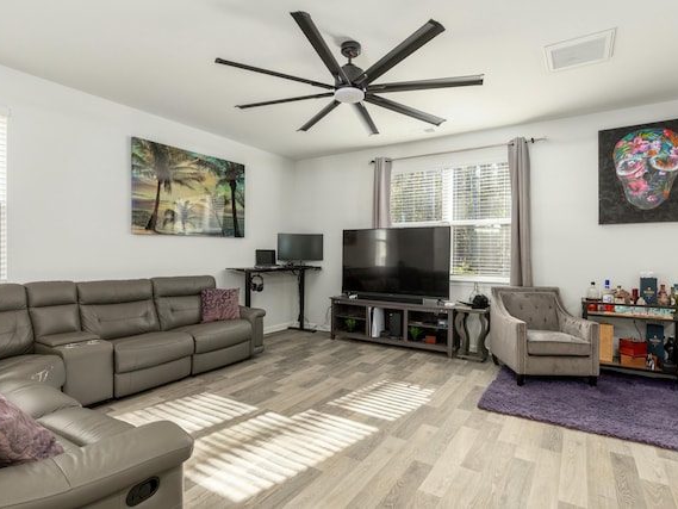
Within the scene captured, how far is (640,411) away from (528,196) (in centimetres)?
235

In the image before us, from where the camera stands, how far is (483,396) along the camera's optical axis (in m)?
3.15

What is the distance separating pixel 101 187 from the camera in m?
3.83

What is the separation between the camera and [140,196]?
412 centimetres

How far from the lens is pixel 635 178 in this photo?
3.72 metres

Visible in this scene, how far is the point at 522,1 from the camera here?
7.22ft

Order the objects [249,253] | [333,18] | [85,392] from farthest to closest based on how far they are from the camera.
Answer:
[249,253] > [85,392] > [333,18]

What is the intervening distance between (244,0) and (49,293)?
2842 mm

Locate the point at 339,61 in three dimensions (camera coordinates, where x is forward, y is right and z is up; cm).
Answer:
(292, 0, 152)

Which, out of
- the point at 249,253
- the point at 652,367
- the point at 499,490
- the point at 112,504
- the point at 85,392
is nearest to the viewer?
the point at 112,504

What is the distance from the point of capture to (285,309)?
19.5ft

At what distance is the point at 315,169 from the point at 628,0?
438 cm

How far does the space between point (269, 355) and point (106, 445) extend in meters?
3.30

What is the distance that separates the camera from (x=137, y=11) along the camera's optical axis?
240cm

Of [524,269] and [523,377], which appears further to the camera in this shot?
[524,269]

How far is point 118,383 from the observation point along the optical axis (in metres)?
3.09

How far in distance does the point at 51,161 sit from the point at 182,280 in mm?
1630

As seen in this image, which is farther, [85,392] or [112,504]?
[85,392]

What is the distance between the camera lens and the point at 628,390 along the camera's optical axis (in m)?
3.25

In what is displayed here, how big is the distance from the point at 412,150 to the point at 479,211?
1240 mm

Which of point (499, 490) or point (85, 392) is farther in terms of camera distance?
point (85, 392)

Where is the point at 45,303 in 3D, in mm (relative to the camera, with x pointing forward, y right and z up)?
(3215, -2475, -413)

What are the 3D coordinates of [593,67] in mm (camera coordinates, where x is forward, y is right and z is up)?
(2946, 2065, 1513)
